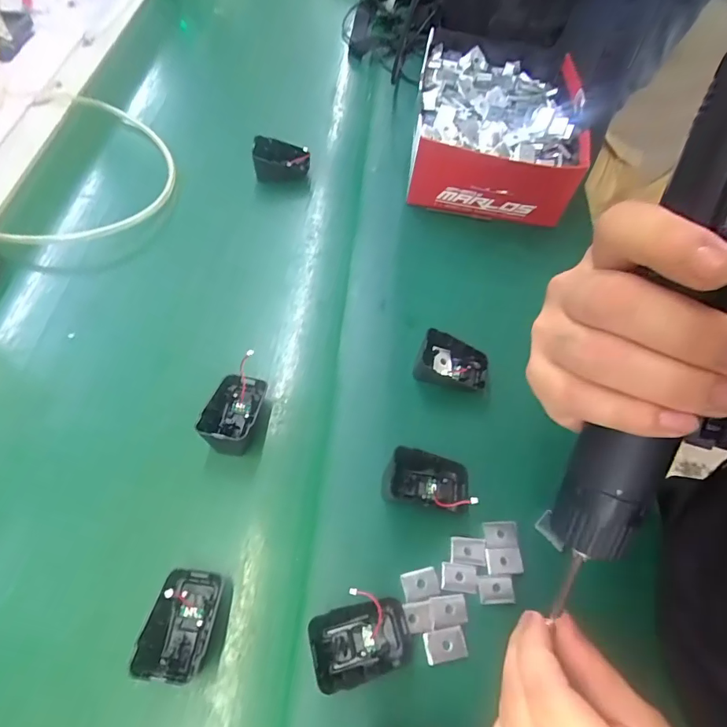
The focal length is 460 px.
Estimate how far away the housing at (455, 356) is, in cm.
44.1
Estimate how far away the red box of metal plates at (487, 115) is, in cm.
59.1
